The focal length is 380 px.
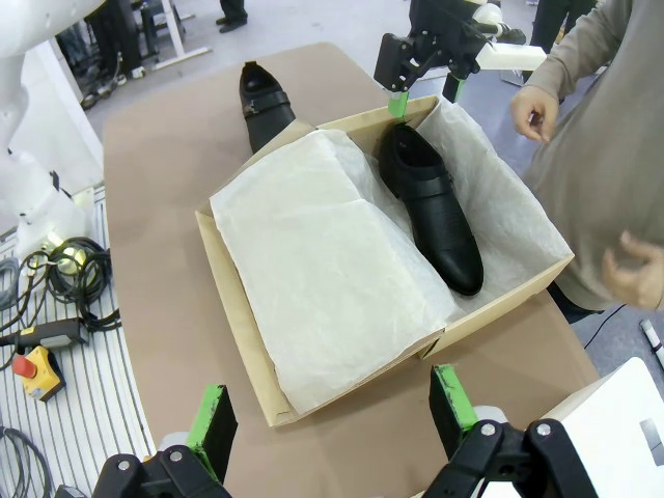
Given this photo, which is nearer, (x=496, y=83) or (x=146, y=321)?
(x=146, y=321)

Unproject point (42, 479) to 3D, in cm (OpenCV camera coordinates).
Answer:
(-49.0, 37.8, 43.4)

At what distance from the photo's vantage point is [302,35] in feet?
7.41

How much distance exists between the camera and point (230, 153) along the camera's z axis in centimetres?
65.8

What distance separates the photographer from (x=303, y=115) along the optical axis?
673 mm

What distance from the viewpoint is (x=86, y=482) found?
0.43 meters

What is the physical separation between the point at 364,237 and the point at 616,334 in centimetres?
134.2

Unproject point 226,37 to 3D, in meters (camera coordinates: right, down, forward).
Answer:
(-0.739, -1.654, 2.414)

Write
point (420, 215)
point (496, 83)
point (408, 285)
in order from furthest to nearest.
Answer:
point (496, 83) > point (420, 215) > point (408, 285)

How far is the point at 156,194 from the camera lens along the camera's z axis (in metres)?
0.64

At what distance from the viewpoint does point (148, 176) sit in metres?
0.67

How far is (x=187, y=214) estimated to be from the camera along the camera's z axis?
60.6 centimetres

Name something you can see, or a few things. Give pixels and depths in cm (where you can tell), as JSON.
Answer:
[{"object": "box", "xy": [251, 340]}, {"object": "loose shoe", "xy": [265, 104], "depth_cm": 66.8}]

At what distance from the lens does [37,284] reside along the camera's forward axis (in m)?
0.60

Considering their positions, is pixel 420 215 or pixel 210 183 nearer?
pixel 420 215

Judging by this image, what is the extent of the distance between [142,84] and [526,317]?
9.042ft

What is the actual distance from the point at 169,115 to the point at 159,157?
0.14 metres

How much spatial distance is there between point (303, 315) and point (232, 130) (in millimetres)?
462
